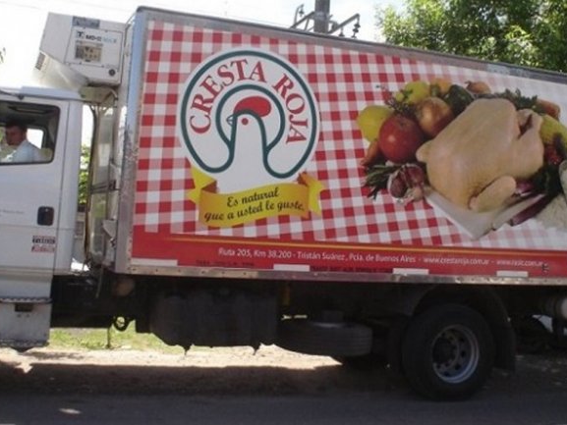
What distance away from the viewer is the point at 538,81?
27.6 ft

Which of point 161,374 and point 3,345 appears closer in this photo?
point 3,345

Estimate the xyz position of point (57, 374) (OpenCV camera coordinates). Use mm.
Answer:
(-2405, 1725, 8382)

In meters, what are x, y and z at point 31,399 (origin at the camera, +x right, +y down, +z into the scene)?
(-2.28, 1.70, 7.15)

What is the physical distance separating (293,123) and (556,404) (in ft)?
13.3

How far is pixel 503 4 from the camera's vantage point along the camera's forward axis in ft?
38.2

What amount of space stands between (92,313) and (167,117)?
2037 millimetres

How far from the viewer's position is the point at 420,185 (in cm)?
784

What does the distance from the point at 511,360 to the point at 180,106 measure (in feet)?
14.3

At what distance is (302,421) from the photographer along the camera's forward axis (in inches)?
271

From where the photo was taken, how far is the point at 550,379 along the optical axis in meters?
9.74

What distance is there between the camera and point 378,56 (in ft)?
25.5

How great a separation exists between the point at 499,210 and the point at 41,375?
5085mm

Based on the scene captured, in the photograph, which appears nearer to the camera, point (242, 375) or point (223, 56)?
point (223, 56)

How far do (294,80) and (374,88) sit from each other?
0.86m

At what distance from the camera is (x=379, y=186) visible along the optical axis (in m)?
7.65

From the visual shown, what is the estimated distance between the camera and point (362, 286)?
8079 millimetres

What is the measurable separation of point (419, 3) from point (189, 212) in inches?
276

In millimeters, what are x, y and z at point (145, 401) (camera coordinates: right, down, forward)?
(-1285, 1772, 7352)

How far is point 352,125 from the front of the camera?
25.0 ft
